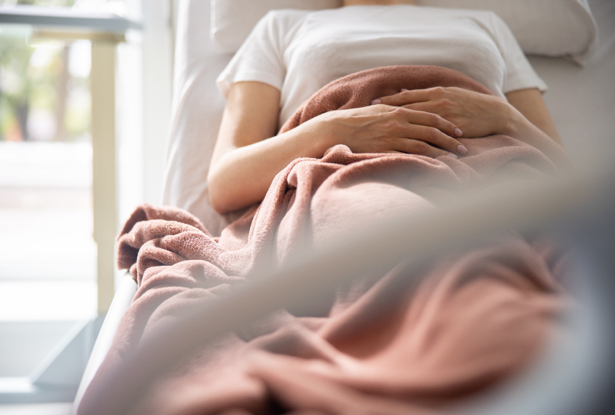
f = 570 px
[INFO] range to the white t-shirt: 79.3 centimetres
